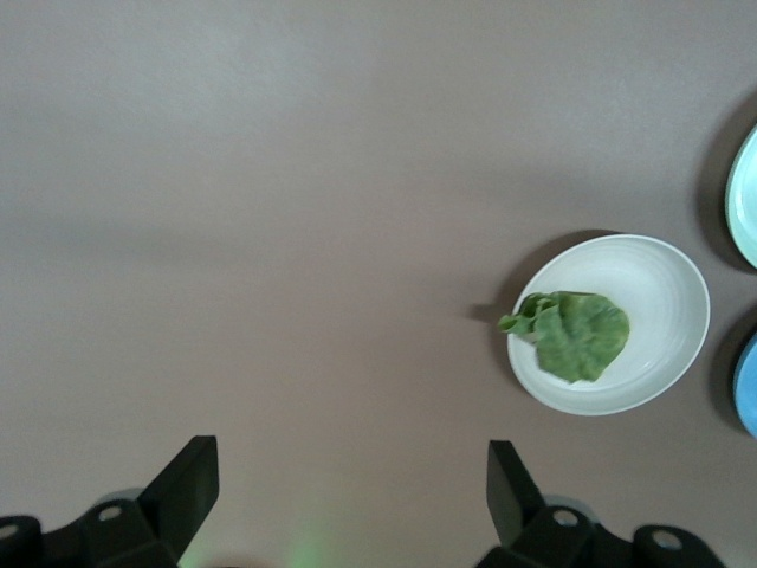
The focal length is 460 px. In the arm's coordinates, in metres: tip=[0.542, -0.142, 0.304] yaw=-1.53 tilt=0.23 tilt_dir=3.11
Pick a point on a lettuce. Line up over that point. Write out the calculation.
Lettuce: pixel (574, 335)
Spot straight below the gripper: (376, 253)
Gap right in the picture ~ 0.201 m
Gap up in the picture ~ -0.086 m
Picture right, in the arm's axes = (cos(yaw), sin(yaw)) = (cos(-1.53), sin(-1.53)) = (0.041, -0.999)
Picture up, in the arm's axes = (-sin(yaw), cos(yaw)) = (0.999, 0.041)
Move = gap right * picture right + gap up * picture up = 0.201 * (0.041, -0.999) + (-0.086) * (0.999, 0.041) = (-0.078, -0.204) m
Target = tip + move = (0.542, -0.142) + (-0.078, -0.204) = (0.464, -0.346) m
Length of the move = sqrt((-0.078)**2 + (-0.204)**2) = 0.218 m
Lined up before the move (within 0.02 m)? 0.218 >= 0.02, so no
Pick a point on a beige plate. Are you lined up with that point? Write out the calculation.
Beige plate: pixel (657, 278)
Spot straight below the gripper: (376, 253)
Gap right in the picture ~ 0.279 m
Gap up in the picture ~ -0.028 m
Picture right, in the arm's axes = (cos(yaw), sin(yaw)) = (cos(-1.53), sin(-1.53)) = (0.041, -0.999)
Picture up, in the arm's axes = (-sin(yaw), cos(yaw)) = (0.999, 0.041)
Move = gap right * picture right + gap up * picture up = 0.279 * (0.041, -0.999) + (-0.028) * (0.999, 0.041) = (-0.017, -0.280) m
Target = tip + move = (0.542, -0.142) + (-0.017, -0.280) = (0.525, -0.422) m
Length of the move = sqrt((-0.017)**2 + (-0.280)**2) = 0.281 m
Lined up (within 0.02 m)? 0.281 >= 0.02, so no
